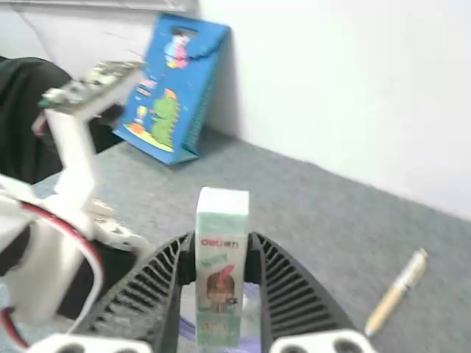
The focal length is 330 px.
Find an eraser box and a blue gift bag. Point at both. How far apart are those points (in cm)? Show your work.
Eraser box: at (221, 287), depth: about 12.0 cm
Blue gift bag: at (173, 88), depth: about 62.3 cm
Offset in the image plane: about 24.0 cm
Depth offset = 62.3 - 12.0 = 50.3 cm
Straight-line distance = sqrt(offset in the image plane^2 + depth offset^2) = sqrt(24.0^2 + 50.3^2) = 55.7 cm
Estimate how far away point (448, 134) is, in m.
0.43
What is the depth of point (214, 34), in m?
0.58
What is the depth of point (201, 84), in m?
0.59
